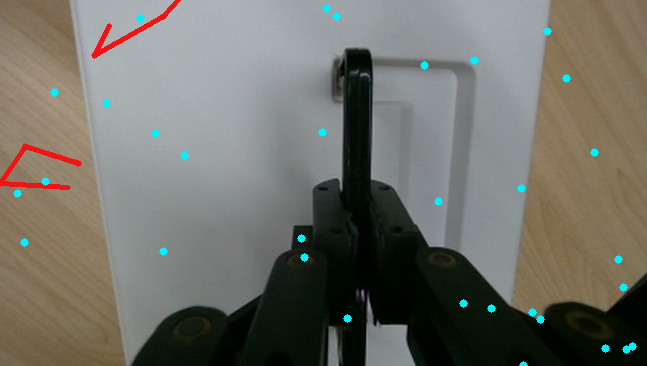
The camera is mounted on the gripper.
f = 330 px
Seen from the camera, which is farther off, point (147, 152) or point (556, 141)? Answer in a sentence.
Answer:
Ranking point (147, 152) and point (556, 141) by depth, the farther comes out as point (556, 141).
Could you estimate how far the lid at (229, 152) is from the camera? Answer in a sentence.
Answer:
Looking through the camera, the lid at (229, 152) is about 17.2 cm away.
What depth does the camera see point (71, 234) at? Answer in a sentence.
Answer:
Point (71, 234) appears at a camera distance of 16.5 cm.
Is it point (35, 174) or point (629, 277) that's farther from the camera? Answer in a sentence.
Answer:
Between point (35, 174) and point (629, 277), the one lying at greater depth is point (629, 277).
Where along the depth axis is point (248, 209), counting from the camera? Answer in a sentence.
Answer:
The z-distance from the camera to point (248, 209) is 17.8 cm.
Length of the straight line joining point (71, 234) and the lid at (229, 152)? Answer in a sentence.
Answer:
The distance separating point (71, 234) and the lid at (229, 152) is roughly 8.9 cm.
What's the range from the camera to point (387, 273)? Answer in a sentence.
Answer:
The depth at point (387, 273) is 7.7 cm.
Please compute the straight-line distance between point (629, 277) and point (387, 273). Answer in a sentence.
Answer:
A straight line from point (629, 277) to point (387, 273) would be 25.3 cm long.
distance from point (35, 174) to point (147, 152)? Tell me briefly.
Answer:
Straight-line distance, point (35, 174) to point (147, 152): 5.2 cm.
